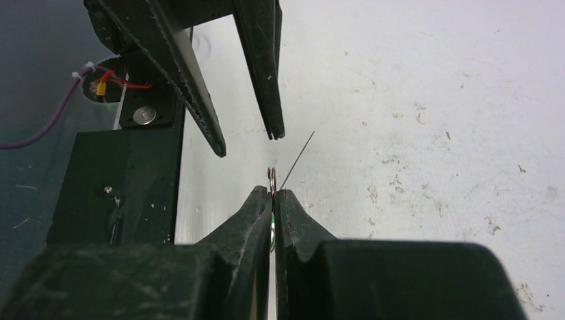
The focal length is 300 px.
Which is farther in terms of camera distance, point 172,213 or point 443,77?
point 443,77

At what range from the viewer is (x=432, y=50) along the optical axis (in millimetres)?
476

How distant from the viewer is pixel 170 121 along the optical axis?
15.24 inches

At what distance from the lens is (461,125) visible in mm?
400

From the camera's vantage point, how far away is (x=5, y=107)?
1.322ft

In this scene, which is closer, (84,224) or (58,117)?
(84,224)

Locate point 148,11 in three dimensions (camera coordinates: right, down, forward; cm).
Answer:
(-4.9, -5.4, 10.8)

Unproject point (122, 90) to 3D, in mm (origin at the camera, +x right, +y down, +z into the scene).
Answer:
(-228, -99, 417)

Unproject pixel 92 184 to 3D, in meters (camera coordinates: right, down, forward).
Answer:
(-0.225, 0.029, 0.345)

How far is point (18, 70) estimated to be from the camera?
0.44m

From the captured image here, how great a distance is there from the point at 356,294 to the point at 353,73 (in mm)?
451

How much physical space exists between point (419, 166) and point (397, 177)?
34 mm

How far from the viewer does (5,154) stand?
36.6 centimetres

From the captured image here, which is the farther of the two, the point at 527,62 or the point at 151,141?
the point at 527,62

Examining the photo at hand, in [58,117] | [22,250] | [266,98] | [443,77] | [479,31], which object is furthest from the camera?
[479,31]

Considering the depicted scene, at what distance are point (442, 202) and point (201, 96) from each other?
1.042 feet

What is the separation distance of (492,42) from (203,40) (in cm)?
47.6

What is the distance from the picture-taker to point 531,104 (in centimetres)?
42.2

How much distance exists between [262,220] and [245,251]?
0.03 meters

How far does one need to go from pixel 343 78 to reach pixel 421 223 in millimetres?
229

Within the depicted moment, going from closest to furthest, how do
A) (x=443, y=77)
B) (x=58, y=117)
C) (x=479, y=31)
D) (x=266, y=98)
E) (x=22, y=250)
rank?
1. (x=266, y=98)
2. (x=22, y=250)
3. (x=58, y=117)
4. (x=443, y=77)
5. (x=479, y=31)

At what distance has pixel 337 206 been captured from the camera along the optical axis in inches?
13.34

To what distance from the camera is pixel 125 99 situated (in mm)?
404
